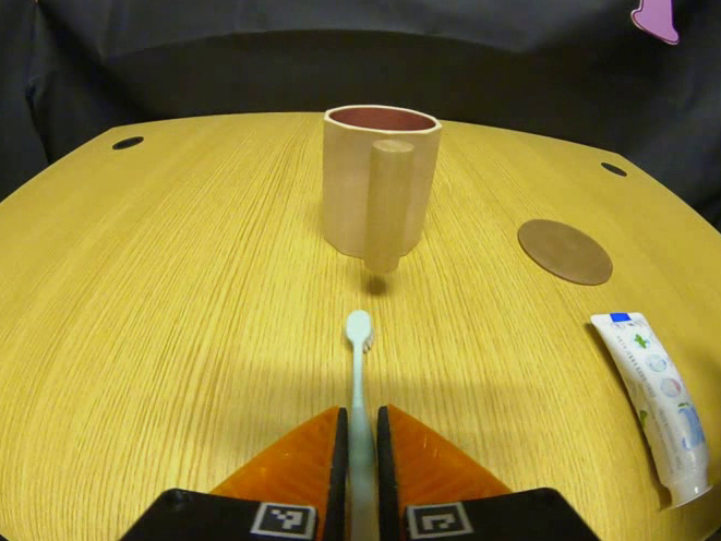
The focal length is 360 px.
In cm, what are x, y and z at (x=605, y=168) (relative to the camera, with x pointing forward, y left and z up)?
(47.3, -42.5, 20.5)

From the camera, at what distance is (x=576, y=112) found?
0.526 metres

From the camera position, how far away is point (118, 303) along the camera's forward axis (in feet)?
0.610

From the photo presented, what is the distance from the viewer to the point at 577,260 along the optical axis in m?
0.253

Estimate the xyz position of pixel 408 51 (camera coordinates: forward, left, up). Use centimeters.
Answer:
(46.7, -7.7, 41.1)

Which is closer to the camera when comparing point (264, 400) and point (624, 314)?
point (264, 400)

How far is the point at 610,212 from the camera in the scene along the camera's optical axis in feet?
1.103

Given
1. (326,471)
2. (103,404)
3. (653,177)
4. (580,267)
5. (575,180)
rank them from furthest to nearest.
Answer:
(653,177), (575,180), (580,267), (103,404), (326,471)

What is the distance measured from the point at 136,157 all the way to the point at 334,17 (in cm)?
39.1

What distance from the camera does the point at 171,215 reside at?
269 mm

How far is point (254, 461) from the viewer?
0.310 ft

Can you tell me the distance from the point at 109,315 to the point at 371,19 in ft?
1.906

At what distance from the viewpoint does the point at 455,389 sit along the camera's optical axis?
16.0 centimetres

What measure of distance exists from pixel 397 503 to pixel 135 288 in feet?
0.688

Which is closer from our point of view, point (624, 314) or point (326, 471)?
point (326, 471)

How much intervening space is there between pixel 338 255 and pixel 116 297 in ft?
0.518

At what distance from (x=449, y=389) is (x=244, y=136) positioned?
442 mm

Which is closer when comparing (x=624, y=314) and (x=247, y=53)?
(x=624, y=314)

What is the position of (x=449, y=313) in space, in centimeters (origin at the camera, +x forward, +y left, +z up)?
(20.1, -5.3, -2.9)

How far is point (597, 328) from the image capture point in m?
0.180

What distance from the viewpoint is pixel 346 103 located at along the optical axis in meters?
0.534

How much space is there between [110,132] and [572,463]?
32.01 inches

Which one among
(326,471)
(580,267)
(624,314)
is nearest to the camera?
(326,471)
